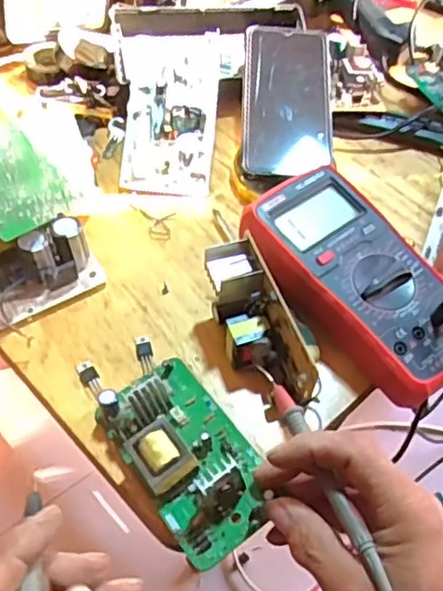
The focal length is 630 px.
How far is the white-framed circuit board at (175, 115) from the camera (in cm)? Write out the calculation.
Opposite edges: (171, 36), (168, 194)
Actual size parallel to the image plane ~ 13.3 cm
Size in the image = sqrt((171 - 168)**2 + (194 - 36)**2) = 158 px
Depth = focal length * actual size / size in the image = 630 * 13.3 / 158 = 53.0 cm
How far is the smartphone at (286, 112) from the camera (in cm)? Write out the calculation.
Opposite edges: (283, 27), (283, 179)
Actual size parallel to the image plane ~ 13.3 cm
Size in the image = 179 - 27 = 152 px
Depth = focal length * actual size / size in the image = 630 * 13.3 / 152 = 55.1 cm
